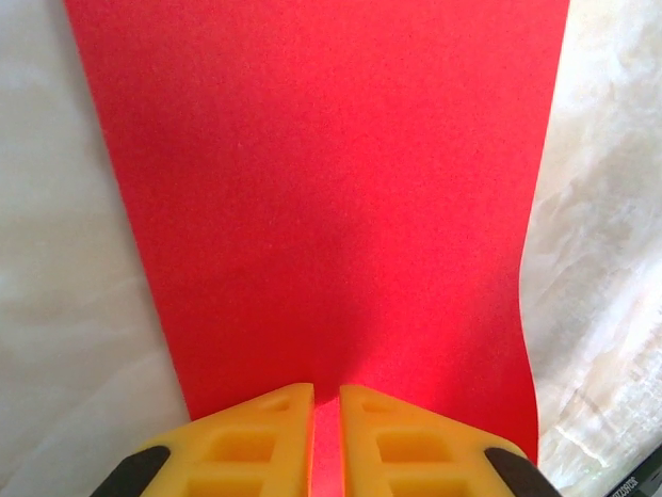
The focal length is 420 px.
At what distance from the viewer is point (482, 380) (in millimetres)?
130

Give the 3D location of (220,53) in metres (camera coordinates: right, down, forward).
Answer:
(-0.015, -0.026, 0.057)

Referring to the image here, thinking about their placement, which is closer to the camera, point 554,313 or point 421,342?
point 421,342

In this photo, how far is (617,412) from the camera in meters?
0.249

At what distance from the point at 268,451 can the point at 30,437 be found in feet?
0.123

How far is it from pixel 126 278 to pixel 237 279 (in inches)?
0.69

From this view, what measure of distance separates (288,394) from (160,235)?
41 mm

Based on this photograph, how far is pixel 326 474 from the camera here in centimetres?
10.5

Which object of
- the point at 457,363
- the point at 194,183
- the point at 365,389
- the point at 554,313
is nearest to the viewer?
the point at 194,183

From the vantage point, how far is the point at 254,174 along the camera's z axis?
66 millimetres

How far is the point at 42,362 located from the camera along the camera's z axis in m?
0.061

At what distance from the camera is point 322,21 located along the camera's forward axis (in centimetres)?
6.2

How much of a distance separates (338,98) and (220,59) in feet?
0.066

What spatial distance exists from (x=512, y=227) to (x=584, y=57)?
0.141ft

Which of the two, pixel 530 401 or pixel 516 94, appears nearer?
pixel 516 94

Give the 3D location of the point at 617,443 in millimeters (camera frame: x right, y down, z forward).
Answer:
(193, 131, 282)

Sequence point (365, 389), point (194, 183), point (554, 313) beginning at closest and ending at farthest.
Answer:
point (194, 183), point (365, 389), point (554, 313)

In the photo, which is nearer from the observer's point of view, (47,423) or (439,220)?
(47,423)

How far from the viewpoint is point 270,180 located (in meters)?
0.068

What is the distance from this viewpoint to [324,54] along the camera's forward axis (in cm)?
6.4

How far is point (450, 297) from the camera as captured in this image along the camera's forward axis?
0.106 metres

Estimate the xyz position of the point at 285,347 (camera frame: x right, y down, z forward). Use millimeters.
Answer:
(-9, 20, 83)

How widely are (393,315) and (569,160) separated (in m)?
0.066
